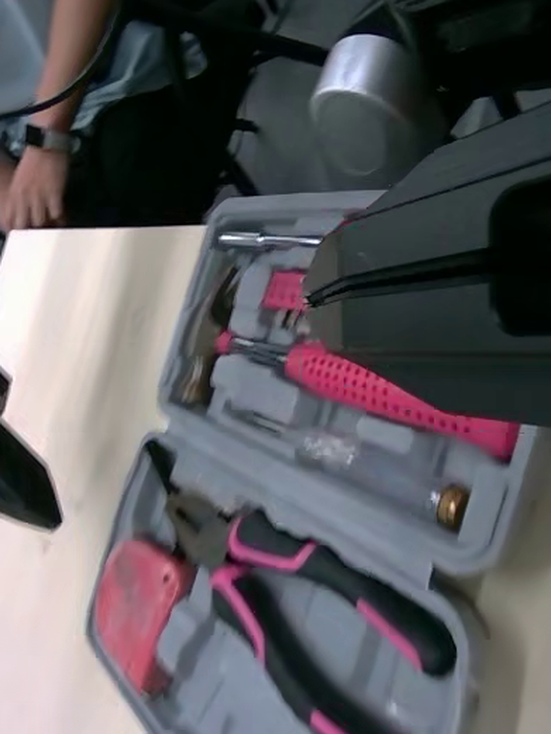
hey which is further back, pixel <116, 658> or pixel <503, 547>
pixel <116, 658>

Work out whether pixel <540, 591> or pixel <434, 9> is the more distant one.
pixel <434, 9>

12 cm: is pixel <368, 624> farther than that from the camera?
yep

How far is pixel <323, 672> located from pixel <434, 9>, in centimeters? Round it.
approximately 29 cm

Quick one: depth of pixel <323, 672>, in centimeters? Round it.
approximately 19 cm

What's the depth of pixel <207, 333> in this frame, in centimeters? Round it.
approximately 28 cm

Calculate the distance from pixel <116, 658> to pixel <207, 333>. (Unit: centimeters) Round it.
approximately 17 cm

